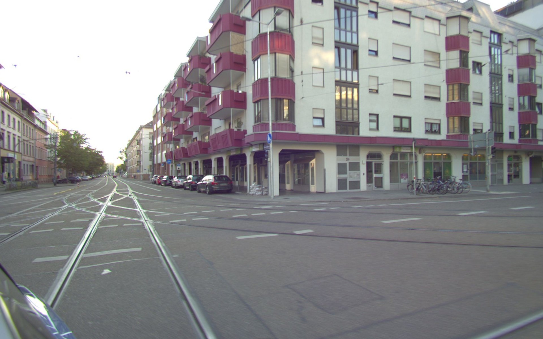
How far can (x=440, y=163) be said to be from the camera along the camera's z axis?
80.3ft

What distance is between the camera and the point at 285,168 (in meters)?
23.2

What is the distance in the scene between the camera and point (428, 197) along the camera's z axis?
16.1 m

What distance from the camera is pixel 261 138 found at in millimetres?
17031

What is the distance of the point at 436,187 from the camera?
16768 mm

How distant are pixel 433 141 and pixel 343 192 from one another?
8.80 m

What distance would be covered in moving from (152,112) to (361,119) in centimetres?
5650

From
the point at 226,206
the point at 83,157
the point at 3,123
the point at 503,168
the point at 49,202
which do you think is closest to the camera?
the point at 226,206

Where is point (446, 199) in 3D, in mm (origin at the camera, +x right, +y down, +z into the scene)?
(9891, 1637, 15550)

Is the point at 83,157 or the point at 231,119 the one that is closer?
the point at 231,119

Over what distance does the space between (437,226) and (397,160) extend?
50.7ft

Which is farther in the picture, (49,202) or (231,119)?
(231,119)

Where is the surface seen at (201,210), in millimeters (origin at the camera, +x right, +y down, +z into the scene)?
(-2758, 1688, 11816)

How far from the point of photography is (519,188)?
23.2 metres

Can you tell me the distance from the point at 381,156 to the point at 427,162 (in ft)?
13.3

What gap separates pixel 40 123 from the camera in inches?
2457

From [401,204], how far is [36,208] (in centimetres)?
1713

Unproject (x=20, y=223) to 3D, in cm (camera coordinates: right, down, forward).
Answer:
(-805, 176, 922)

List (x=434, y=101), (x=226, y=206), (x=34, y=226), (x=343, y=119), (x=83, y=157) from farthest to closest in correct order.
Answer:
(x=83, y=157)
(x=434, y=101)
(x=343, y=119)
(x=226, y=206)
(x=34, y=226)

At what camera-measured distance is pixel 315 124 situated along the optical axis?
779 inches

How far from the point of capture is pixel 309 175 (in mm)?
20384

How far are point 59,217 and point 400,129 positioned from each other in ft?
73.7

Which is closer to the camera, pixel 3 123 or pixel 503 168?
pixel 503 168
